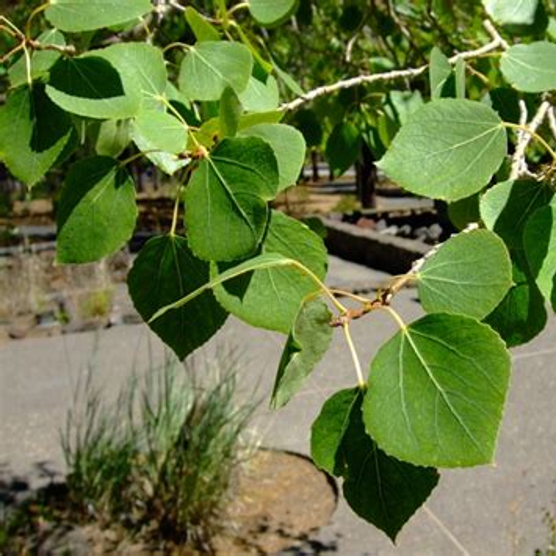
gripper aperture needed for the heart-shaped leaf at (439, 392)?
0.052 m, roughly.
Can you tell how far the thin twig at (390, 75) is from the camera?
The camera is 0.673 m from the thin twig at (390, 75).
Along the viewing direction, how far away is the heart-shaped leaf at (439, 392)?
I'd estimate 0.431 m.
